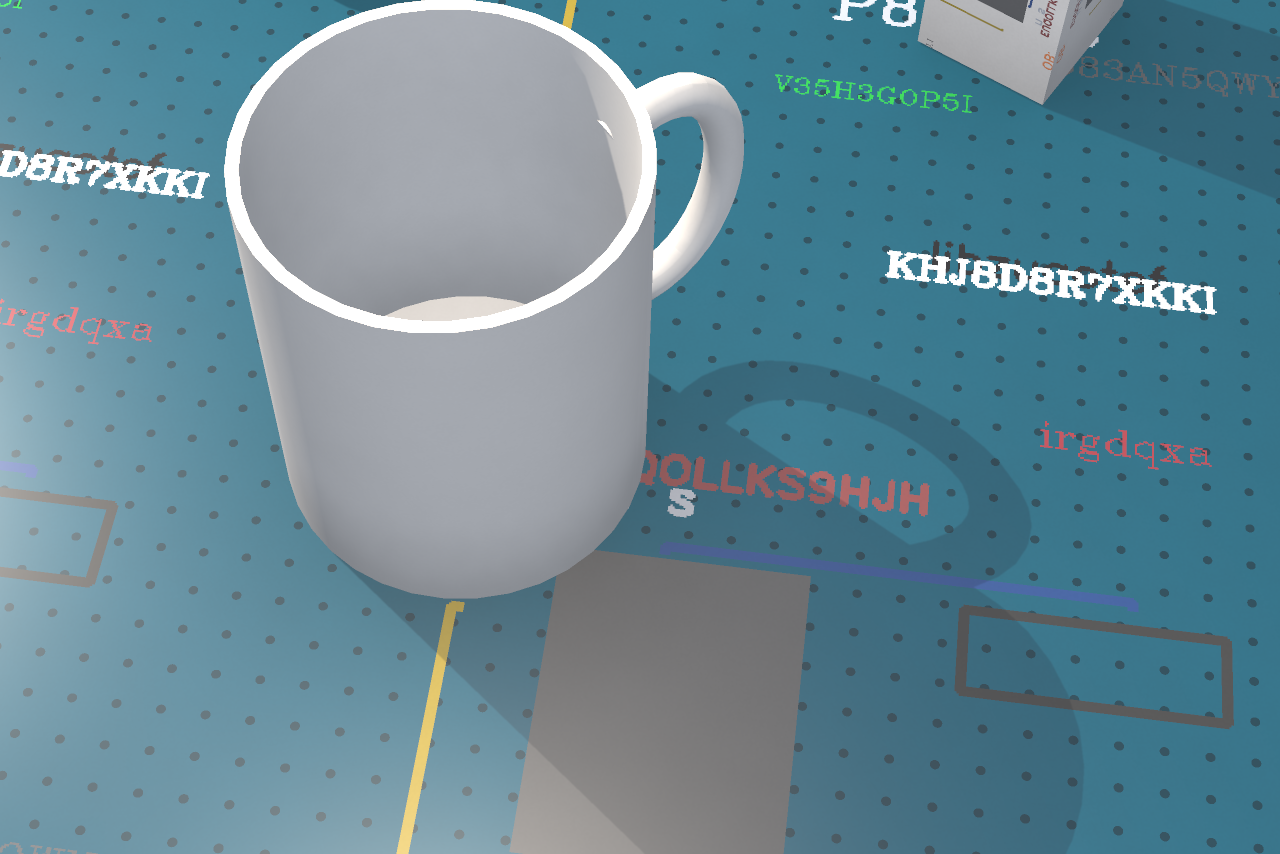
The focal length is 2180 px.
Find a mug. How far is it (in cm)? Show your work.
Position in the image: (452, 223)
Endpoints: (349, 564), (533, 13)
Size in pixels = sqrt((533 - 349)**2 + (564 - 13)**2) = 581 px
Real size ~ 14.0 cm
Depth = focal length * real size / size in pixels = 2180 * 14.0 / 581 = 52.5 cm
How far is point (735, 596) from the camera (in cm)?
52.9
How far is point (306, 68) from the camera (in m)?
0.477
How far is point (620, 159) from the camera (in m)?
0.488
